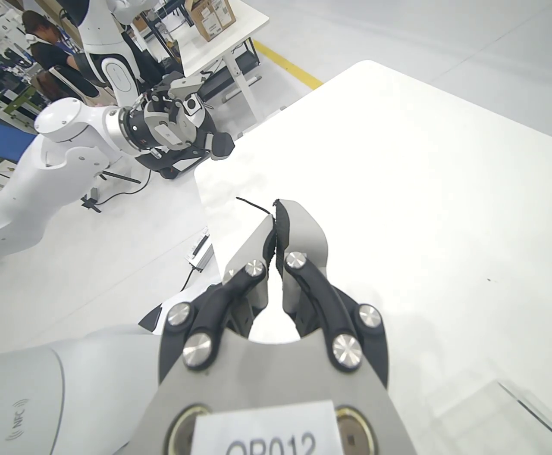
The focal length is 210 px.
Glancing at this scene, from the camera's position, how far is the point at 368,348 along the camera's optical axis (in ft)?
0.203

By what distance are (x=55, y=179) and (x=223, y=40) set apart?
1.330 m

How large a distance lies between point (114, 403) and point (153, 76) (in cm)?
242.7

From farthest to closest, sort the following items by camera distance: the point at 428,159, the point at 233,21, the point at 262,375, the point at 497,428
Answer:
the point at 233,21 > the point at 428,159 > the point at 497,428 > the point at 262,375

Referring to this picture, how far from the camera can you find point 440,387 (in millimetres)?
222

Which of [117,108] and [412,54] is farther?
[412,54]

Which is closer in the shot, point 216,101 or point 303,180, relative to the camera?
point 303,180

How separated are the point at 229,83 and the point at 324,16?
1.191 m

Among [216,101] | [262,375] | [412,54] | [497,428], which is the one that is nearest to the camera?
[262,375]

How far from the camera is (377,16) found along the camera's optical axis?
1.678 meters

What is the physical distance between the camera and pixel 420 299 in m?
0.264

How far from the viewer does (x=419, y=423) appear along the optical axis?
0.214m

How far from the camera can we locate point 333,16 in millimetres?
1944

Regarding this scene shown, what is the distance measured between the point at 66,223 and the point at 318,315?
3.192m

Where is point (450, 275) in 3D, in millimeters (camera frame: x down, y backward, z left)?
(82, -264, -233)

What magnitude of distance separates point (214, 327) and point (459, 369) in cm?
31.4

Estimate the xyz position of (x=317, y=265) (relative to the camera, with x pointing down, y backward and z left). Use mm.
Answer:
(23, -93, -18)

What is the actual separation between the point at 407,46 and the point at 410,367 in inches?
77.25

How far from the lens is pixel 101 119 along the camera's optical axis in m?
0.290

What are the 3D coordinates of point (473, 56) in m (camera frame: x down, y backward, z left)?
(-0.949, -1.154, -1.153)

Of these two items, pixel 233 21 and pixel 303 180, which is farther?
pixel 233 21

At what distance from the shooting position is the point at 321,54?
174.6 centimetres

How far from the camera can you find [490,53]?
1119 mm
